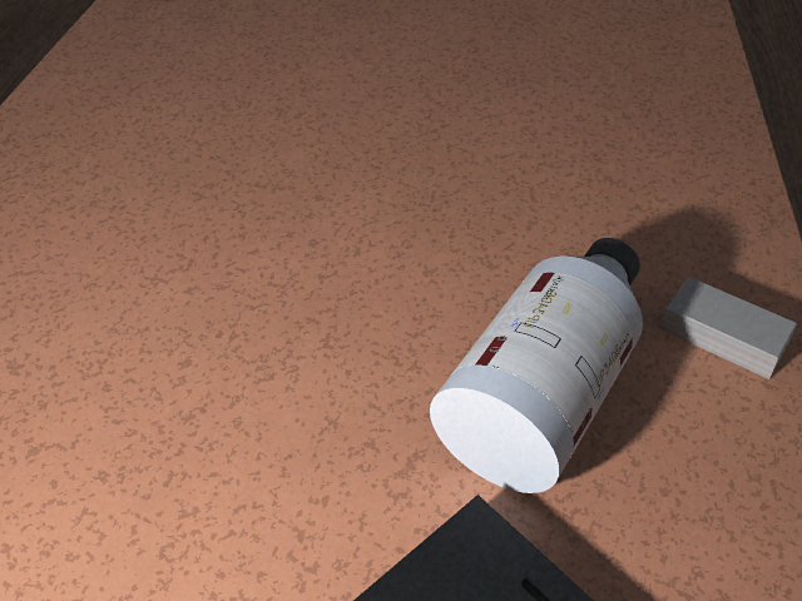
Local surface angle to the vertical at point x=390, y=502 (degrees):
90 degrees
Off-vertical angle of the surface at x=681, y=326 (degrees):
0 degrees
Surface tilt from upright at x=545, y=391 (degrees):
61 degrees
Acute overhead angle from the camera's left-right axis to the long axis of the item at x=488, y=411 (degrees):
57 degrees
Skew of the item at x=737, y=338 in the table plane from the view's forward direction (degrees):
49 degrees
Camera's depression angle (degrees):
46 degrees
